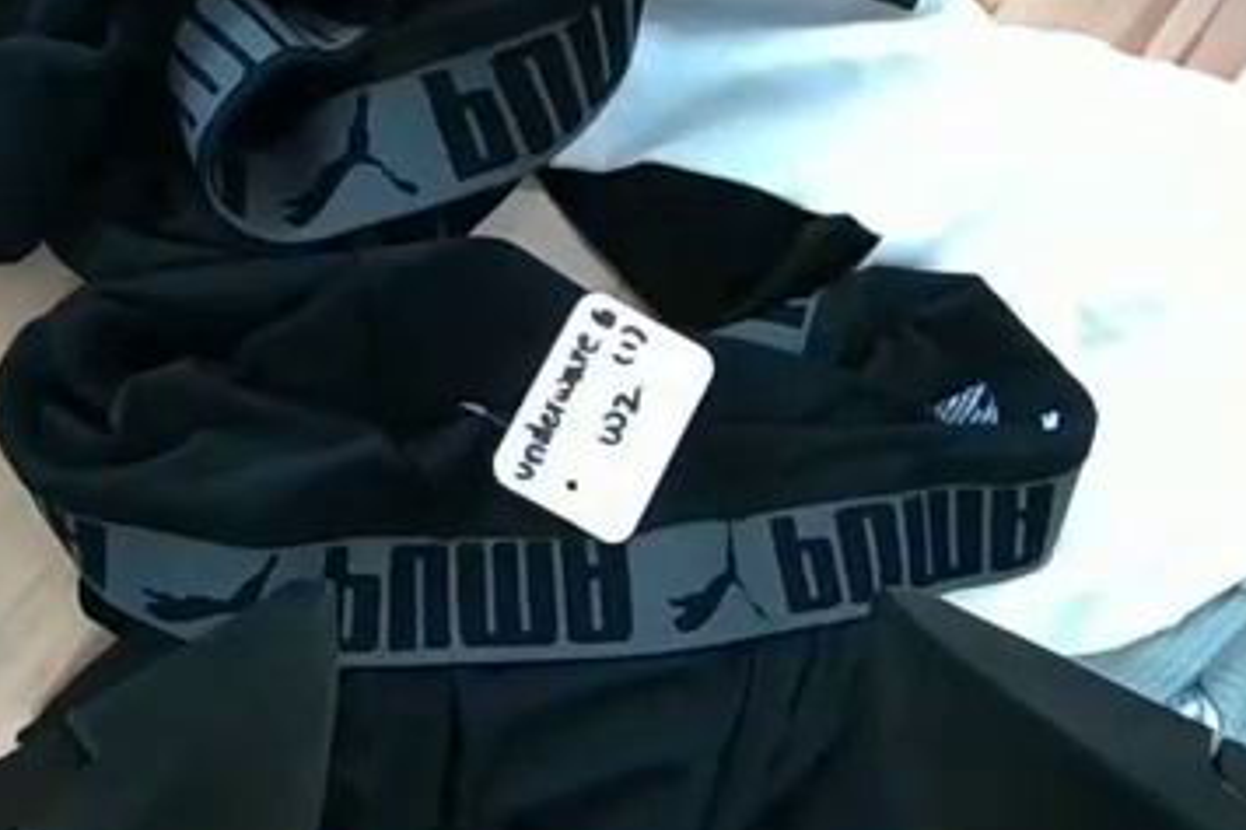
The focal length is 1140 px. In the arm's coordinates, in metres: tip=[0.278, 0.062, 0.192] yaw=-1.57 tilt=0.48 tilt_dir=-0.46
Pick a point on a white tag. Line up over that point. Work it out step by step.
White tag: pixel (600, 415)
Where the gripper would land: (397, 595)
Error right in the image: about 0.045 m
Error up in the image: about 0.041 m
Image right, in the arm's axes = (cos(yaw), sin(yaw)) = (cos(-1.57), sin(-1.57)) = (0.001, -1.000)
Image up, in the arm's axes = (-sin(yaw), cos(yaw)) = (1.000, 0.001)
Move = error right * image right + error up * image up = 0.045 * (0.001, -1.000) + 0.041 * (1.000, 0.001) = (0.041, -0.045) m
Goal = tip + move = (0.278, 0.062) + (0.041, -0.045) = (0.319, 0.017) m
Distance to move = sqrt(0.041^2 + (-0.045)^2) = 0.061 m
Already lined up (within 0.02 m)? 0.061 >= 0.02, so no
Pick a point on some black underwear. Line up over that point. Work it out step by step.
Black underwear: pixel (530, 569)
Where the gripper would land: (397, 595)
Error right in the image: about 0.029 m
Error up in the image: about 0.005 m
Image right, in the arm's axes = (cos(yaw), sin(yaw)) = (cos(-1.57), sin(-1.57)) = (0.001, -1.000)
Image up, in the arm's axes = (-sin(yaw), cos(yaw)) = (1.000, 0.001)
Move = error right * image right + error up * image up = 0.029 * (0.001, -1.000) + 0.005 * (1.000, 0.001) = (0.005, -0.029) m
Goal = tip + move = (0.278, 0.062) + (0.005, -0.029) = (0.283, 0.033) m
Distance to move = sqrt(0.005^2 + (-0.029)^2) = 0.029 m
Already lined up (within 0.02 m)? 0.029 >= 0.02, so no
